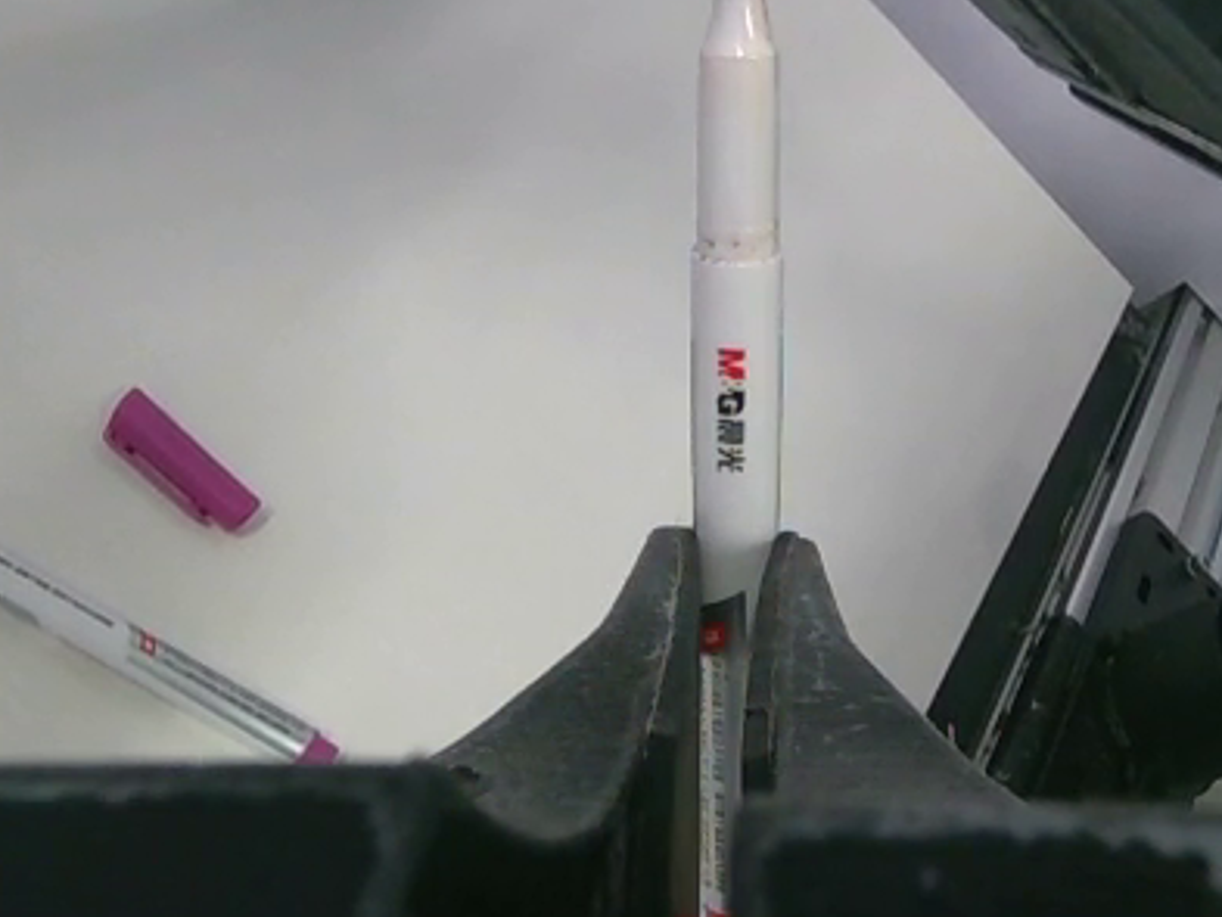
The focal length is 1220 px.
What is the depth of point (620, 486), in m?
0.388
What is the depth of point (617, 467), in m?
0.391
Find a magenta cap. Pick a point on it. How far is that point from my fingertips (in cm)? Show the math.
Where the fingertips would meet: pixel (805, 578), depth ≈ 14.9 cm
Magenta cap: pixel (147, 433), depth ≈ 29.7 cm
Forward = object depth - fingertip depth = 29.7 - 14.9 = 14.8 cm
Right of the fingertips ≈ -16.0 cm
Down from the fingertips ≈ -1.7 cm
Distance = sqrt(forward^2 + right^2 + down^2) = sqrt(14.8^2 + (-16.0)^2 + (-1.7)^2) = 21.9 cm
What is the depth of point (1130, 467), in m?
0.573
